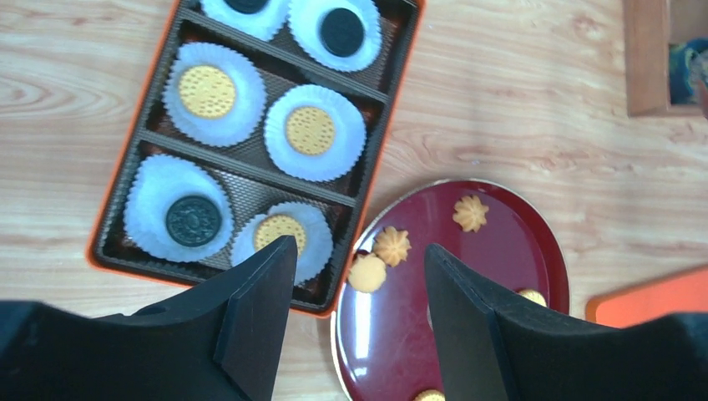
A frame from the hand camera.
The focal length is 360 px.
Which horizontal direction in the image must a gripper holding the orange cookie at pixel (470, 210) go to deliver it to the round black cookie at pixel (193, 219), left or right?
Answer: left
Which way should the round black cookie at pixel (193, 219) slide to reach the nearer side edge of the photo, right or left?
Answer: left
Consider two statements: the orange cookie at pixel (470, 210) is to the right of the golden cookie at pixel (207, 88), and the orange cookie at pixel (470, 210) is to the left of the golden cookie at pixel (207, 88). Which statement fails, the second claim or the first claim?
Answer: the second claim
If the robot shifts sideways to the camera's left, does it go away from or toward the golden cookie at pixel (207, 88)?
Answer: toward
